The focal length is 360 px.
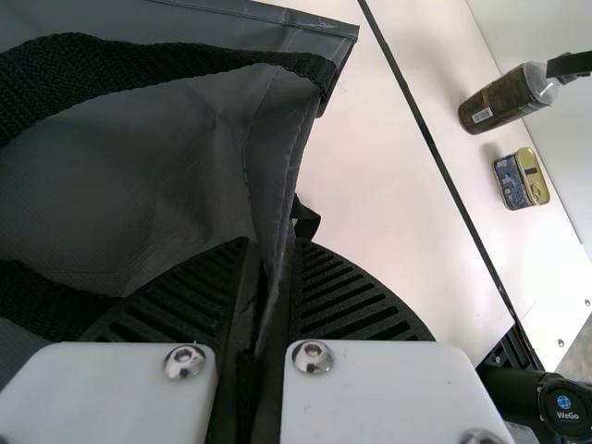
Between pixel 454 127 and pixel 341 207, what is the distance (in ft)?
0.97

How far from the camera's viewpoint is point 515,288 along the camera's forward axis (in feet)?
1.91

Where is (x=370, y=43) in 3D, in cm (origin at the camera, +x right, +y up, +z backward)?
(11.4, 26.5, -54.9)

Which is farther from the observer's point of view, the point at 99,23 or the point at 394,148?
the point at 394,148

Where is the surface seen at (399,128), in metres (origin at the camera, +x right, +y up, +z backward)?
(0.152, 0.130, -0.530)

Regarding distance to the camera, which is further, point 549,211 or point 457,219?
point 549,211

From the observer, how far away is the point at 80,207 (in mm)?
230

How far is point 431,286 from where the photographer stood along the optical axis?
0.49 m

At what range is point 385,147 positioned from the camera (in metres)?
0.51

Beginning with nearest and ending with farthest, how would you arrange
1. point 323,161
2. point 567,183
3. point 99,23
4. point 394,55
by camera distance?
point 99,23 < point 323,161 < point 394,55 < point 567,183

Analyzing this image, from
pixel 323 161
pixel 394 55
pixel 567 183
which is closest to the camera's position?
pixel 323 161

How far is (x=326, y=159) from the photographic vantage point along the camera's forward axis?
0.45 m

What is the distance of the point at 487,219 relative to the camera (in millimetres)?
585

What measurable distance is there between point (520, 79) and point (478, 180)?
0.17 metres

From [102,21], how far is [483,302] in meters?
0.57

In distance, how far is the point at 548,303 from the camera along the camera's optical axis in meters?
0.62

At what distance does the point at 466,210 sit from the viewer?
56.4cm

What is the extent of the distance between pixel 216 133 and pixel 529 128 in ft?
2.30

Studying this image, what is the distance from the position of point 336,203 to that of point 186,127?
21.9 centimetres

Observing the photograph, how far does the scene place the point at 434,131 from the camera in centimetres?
57.1

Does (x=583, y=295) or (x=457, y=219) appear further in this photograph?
(x=583, y=295)

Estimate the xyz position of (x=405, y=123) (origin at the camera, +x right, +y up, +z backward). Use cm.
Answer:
(16.4, 14.0, -54.0)

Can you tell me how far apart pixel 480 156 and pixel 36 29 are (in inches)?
24.38
